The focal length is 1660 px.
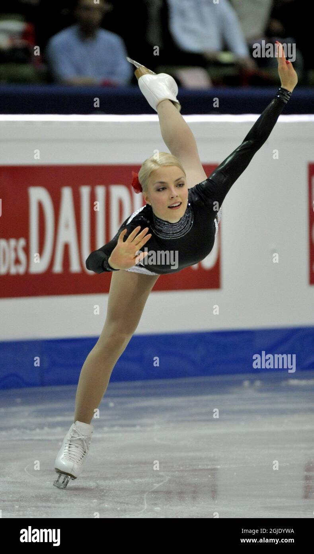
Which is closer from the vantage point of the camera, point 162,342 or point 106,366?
point 106,366

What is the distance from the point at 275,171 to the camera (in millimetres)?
12125

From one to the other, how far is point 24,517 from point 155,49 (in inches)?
279

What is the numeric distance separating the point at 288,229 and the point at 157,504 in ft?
18.9

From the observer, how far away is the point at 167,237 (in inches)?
271

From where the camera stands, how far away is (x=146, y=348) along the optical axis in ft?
38.0

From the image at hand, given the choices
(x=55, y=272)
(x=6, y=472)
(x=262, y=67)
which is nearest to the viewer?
(x=6, y=472)

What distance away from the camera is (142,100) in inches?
451

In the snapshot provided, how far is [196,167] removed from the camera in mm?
7539

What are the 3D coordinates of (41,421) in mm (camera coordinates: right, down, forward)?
(-664, 835, 9562)

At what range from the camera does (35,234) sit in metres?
11.1

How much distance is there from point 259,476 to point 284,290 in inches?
189

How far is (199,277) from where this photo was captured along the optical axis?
38.5 ft

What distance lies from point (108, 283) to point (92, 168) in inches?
31.3

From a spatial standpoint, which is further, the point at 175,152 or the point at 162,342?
the point at 162,342

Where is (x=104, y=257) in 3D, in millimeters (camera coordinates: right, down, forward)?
(-202, -74, 6383)

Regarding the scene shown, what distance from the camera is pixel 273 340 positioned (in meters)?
12.2

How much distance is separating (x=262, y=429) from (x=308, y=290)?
3160mm

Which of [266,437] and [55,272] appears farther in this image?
[55,272]

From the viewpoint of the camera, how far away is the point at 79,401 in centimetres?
718

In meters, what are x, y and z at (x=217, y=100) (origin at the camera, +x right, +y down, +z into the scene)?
(0.43, -1.26, 11.80)

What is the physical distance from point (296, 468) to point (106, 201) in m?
4.08

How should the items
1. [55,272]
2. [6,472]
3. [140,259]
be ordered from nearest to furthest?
[140,259] < [6,472] < [55,272]
